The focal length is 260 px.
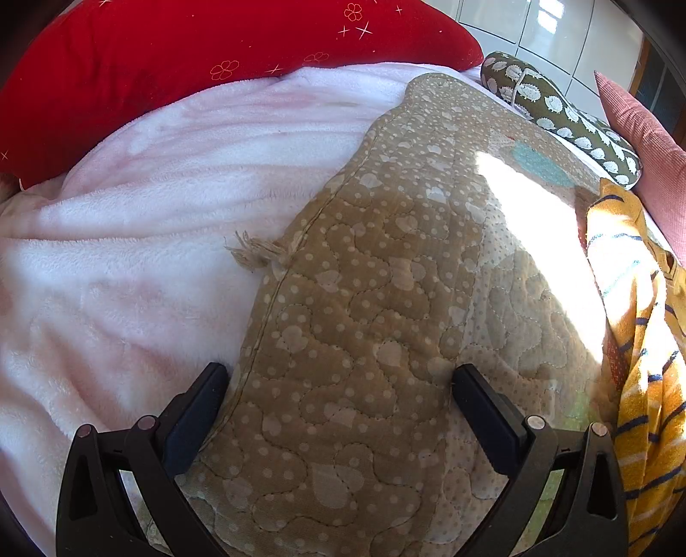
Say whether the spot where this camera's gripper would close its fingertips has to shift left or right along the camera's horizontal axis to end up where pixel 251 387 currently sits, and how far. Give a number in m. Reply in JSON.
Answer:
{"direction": "left", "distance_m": 0.032}

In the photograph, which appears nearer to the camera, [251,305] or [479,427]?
[479,427]

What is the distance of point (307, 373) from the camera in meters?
0.09

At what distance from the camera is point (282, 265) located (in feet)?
0.37

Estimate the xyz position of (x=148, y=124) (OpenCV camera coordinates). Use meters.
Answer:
(-0.215, -0.184, 0.193)

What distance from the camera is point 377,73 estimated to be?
274mm

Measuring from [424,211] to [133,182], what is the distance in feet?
0.67

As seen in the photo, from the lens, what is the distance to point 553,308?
11.8 centimetres

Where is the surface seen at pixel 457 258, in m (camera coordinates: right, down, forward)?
(0.060, -0.016, 0.127)

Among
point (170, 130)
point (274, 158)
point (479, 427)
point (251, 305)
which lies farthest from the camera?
point (170, 130)

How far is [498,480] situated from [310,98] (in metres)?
0.36

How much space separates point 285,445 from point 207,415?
0.03 metres

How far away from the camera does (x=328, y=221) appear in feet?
0.41

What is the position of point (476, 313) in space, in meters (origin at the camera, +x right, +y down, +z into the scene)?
(0.064, 0.012, 0.113)

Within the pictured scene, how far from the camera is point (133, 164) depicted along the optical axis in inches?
6.54

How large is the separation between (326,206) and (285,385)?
88 millimetres

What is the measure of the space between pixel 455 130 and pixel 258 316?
242mm

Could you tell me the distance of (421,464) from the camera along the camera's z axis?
7.8cm

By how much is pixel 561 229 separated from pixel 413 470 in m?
0.21

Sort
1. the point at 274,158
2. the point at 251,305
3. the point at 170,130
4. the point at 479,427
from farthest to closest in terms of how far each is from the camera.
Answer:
the point at 170,130 → the point at 274,158 → the point at 251,305 → the point at 479,427

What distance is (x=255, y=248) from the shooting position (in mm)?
115

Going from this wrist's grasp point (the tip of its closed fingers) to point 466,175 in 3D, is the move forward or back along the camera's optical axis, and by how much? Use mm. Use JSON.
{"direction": "forward", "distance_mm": 33}

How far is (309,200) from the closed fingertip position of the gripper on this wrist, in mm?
83

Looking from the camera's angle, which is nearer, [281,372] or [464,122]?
[281,372]

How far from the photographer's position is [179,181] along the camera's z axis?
138 mm

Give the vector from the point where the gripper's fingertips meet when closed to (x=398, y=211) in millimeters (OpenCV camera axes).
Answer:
(31, -76, 5)

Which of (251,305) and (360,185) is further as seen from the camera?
(360,185)
